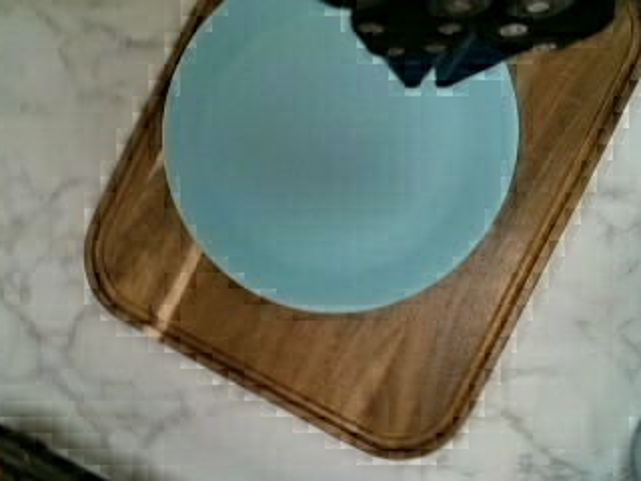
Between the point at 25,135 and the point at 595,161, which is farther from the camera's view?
the point at 25,135

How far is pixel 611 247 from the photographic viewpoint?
0.45 metres

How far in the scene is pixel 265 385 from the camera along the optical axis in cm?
46.2

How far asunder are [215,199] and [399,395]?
0.20 metres

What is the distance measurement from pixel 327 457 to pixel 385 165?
22.1 cm

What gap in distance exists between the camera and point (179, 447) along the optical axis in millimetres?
475

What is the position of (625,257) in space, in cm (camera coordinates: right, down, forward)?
(22.0, 1.2, 45.1)

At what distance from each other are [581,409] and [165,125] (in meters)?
0.37

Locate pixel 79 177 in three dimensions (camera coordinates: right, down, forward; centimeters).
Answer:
(-19.3, -5.1, 49.2)

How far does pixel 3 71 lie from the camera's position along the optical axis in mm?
504

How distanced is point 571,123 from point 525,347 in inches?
6.49

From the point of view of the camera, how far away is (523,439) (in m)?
0.45

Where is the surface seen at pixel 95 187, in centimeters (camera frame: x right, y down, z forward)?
(-18.0, -4.2, 49.0)

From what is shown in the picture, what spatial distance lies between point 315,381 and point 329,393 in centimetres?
1.3

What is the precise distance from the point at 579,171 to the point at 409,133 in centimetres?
12.4

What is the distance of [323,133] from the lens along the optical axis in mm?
456

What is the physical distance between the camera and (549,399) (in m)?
0.45

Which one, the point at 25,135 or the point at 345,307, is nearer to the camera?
the point at 345,307

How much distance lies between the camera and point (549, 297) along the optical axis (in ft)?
1.49

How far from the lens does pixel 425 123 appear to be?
448mm

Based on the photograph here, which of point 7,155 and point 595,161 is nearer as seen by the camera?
point 595,161
